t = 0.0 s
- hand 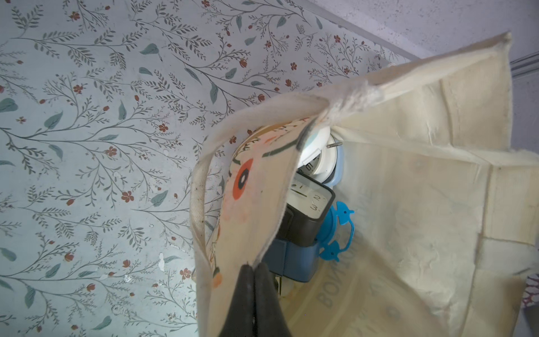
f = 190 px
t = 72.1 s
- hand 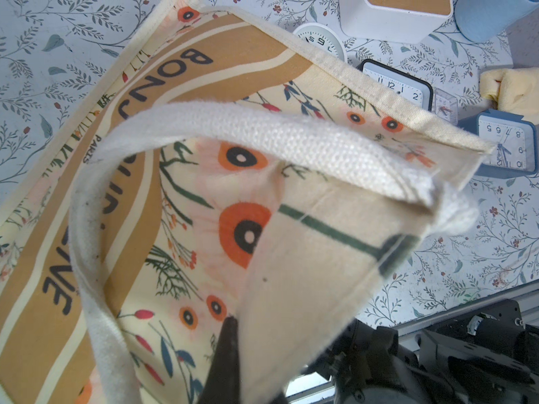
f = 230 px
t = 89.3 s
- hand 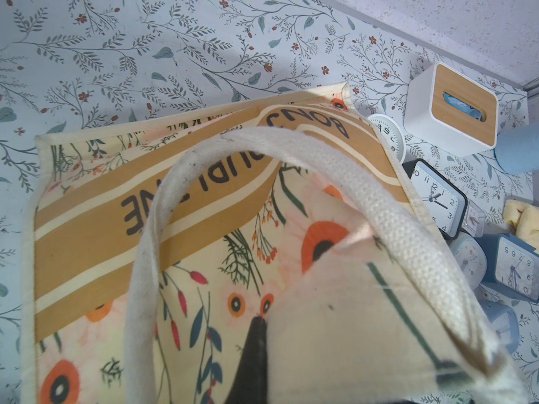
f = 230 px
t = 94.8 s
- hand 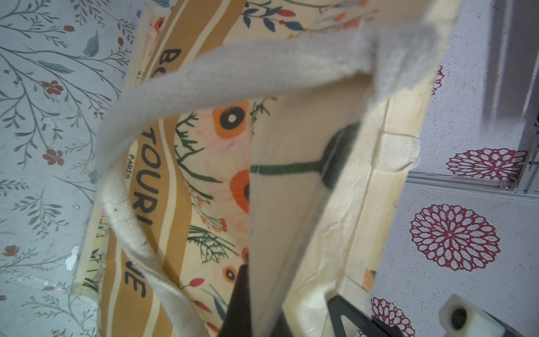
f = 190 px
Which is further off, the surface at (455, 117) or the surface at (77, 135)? The surface at (455, 117)
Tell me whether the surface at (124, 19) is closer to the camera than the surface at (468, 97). Yep
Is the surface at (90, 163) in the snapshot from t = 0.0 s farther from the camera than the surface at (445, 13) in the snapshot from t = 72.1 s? Nope
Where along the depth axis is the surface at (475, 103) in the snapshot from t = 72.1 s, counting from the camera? 50.6 cm
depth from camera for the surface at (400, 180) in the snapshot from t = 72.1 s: 6.6 cm
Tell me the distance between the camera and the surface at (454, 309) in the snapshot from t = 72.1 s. 45.1 cm
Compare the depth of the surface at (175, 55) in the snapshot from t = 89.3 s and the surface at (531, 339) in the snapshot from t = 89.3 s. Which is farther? The surface at (531, 339) in the snapshot from t = 89.3 s
